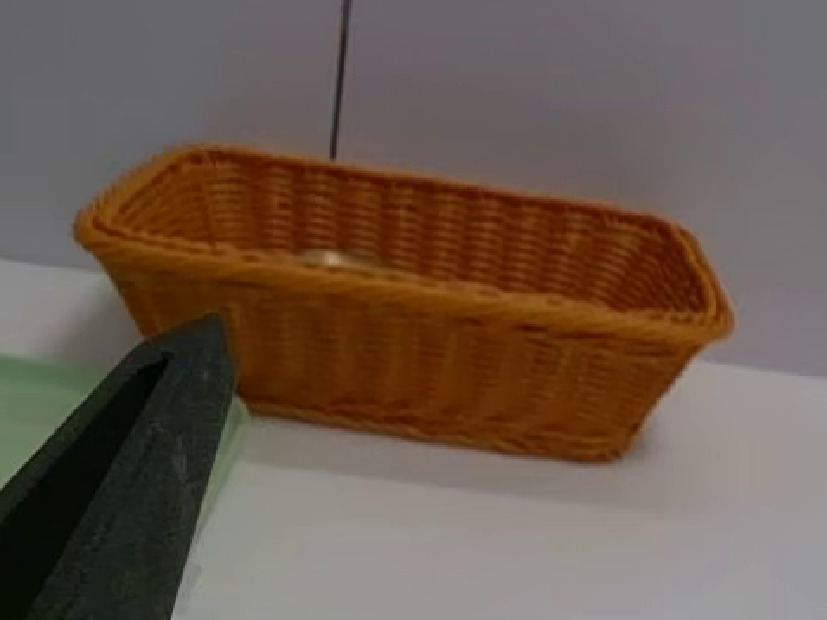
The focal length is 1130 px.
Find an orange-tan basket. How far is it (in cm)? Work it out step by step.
Location: (461, 314)
Opposite edges: (95, 256), (698, 350)
Size in the image = sqrt((698 - 95)^2 + (350 - 256)^2) = 610 px
Physical size ≈ 25.7 cm
Distance = focal length * physical size / size in the image = 1130 * 25.7 / 610 = 47.6 cm
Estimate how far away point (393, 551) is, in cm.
44.6
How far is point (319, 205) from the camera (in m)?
0.64
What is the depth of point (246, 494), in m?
0.47
